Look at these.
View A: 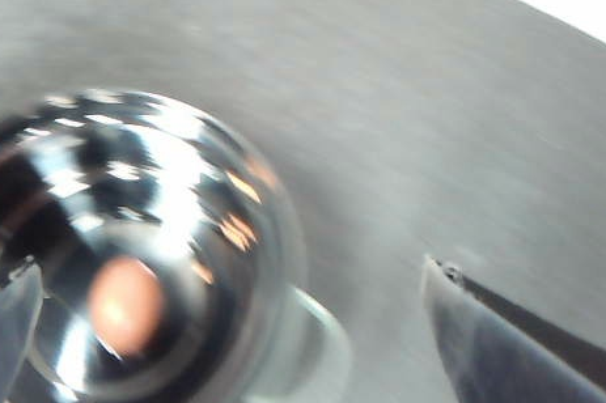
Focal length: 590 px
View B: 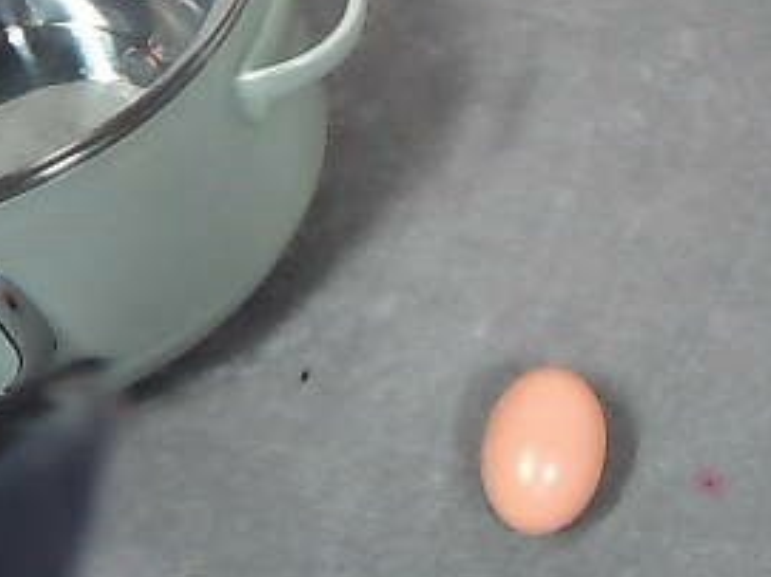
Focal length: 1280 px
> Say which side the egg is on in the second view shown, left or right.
right
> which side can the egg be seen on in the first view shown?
left
